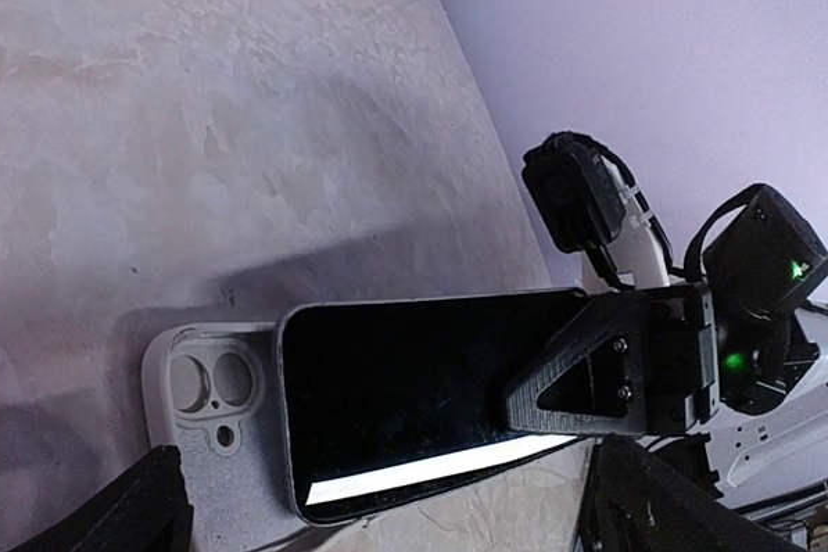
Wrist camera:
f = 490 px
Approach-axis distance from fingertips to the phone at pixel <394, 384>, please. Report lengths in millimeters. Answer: 51 mm
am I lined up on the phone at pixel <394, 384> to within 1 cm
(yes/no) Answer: no
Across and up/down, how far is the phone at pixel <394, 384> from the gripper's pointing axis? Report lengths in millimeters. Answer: right 2 mm, down 22 mm
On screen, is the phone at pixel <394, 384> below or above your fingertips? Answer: above
